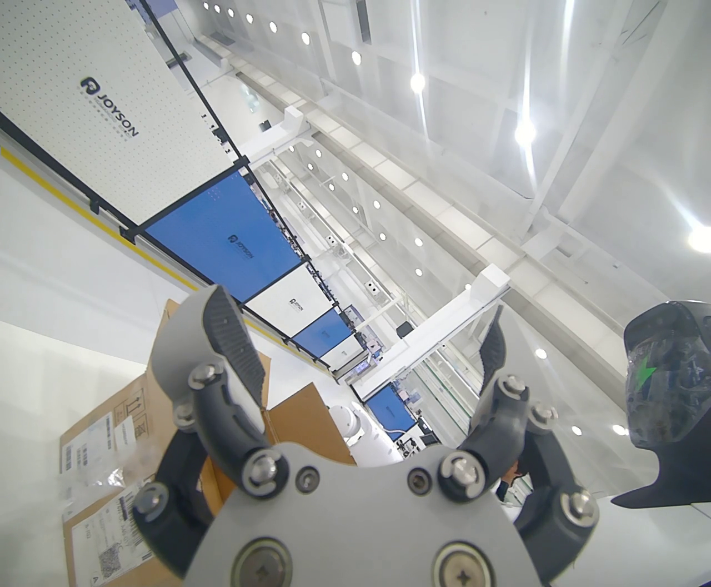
(1) Estimate the distance that separates the spot at column 249, row 292 and the spot at column 146, row 273. (Unit: m)
Solution: 1.23
(2) Along the viewing direction, how far away is the spot at column 342, row 133 (m)?
Solution: 6.92
(3) From where this photo was taken, how far away is the spot at column 155, row 151 (m)?
Solution: 1.76
(4) what's the real distance the spot at column 516, row 216 to the spot at column 155, row 151
(Unit: m)
Solution: 5.44
(5) What is the depth value of the spot at column 595, row 49 (m)?
Solution: 2.73
